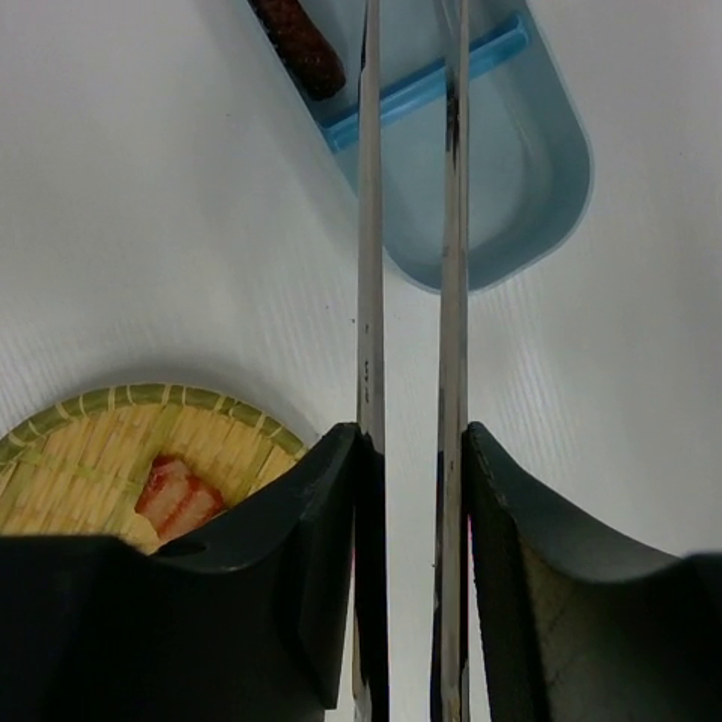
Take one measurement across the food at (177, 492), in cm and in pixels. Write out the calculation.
Real size ≈ 3.0 cm
Edges: (147, 519), (198, 476)
Size in the image = √((198 - 147)² + (519 - 476)²) = 67 px
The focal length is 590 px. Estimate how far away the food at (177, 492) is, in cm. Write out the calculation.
Depth = focal length × real size / size in the image = 590 × 3.0 / 67 = 26.4 cm
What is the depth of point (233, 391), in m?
0.283
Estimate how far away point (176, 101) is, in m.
0.251
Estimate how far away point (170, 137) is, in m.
0.254
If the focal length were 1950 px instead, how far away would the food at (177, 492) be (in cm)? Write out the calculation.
Depth = focal length × real size / size in the image = 1950 × 3.0 / 67 = 87.3 cm
